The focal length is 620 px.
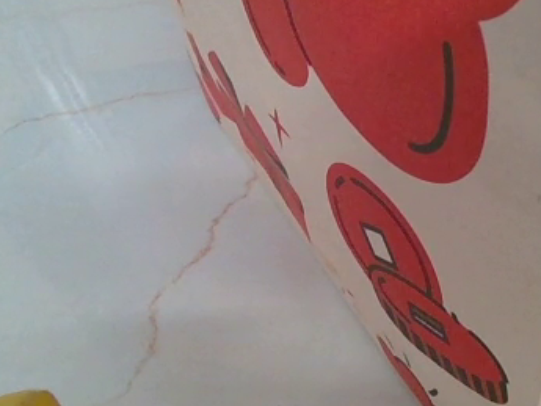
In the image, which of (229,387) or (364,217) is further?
(229,387)

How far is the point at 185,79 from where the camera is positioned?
0.971ft

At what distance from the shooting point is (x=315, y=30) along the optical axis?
10.0cm

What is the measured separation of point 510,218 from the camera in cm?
6.9

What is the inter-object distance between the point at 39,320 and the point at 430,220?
0.165m

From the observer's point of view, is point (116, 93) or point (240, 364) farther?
point (116, 93)

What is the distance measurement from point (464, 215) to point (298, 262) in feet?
0.428

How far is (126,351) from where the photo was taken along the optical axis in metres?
0.200

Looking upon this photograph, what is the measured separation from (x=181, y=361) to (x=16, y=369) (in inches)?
2.11

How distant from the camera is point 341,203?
134mm

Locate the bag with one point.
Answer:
(488, 130)

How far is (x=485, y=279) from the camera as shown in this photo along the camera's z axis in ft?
0.270

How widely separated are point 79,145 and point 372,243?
188mm

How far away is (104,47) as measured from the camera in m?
0.331

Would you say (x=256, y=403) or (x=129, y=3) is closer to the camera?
(x=256, y=403)

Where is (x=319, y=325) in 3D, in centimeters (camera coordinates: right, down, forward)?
(1.5, 3.7, 18.9)

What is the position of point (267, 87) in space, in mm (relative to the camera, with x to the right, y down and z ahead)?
(0, -27, 147)

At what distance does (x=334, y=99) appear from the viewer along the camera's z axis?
10.6cm
